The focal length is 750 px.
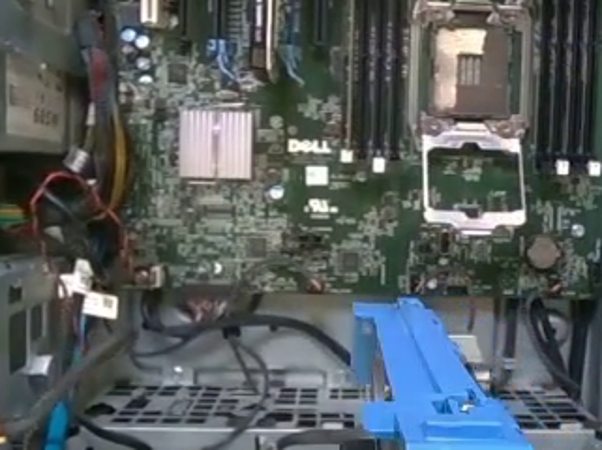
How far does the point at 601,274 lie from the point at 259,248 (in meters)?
0.222

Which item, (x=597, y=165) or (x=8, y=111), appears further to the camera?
(x=597, y=165)

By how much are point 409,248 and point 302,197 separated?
75 mm

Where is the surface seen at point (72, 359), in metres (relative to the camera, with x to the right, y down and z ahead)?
(-0.123, 0.073, 0.411)

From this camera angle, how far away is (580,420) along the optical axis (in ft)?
1.348

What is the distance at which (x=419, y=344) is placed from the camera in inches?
6.73

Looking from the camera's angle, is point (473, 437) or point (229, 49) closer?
point (473, 437)

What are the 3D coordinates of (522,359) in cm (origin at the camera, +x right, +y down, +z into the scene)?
(15.0, 9.1, 49.0)

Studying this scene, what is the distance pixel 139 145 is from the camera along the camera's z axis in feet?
1.565

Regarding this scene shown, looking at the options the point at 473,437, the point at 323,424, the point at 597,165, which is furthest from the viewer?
the point at 597,165

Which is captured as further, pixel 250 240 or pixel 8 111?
pixel 250 240

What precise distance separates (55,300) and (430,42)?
27.1 cm

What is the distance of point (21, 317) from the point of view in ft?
1.250

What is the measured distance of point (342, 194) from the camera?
1.554 ft

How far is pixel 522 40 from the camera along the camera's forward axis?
46.4 cm

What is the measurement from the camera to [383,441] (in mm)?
128

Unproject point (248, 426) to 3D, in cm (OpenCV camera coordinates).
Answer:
(-2.8, 10.8, 40.0)

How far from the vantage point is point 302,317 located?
48.9 centimetres

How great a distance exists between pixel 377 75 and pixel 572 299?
7.62 inches

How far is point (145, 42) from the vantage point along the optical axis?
1.521 ft

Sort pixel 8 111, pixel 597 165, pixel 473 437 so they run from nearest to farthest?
pixel 473 437 → pixel 8 111 → pixel 597 165

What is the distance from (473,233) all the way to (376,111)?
0.099 metres

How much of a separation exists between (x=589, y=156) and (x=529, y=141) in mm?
40
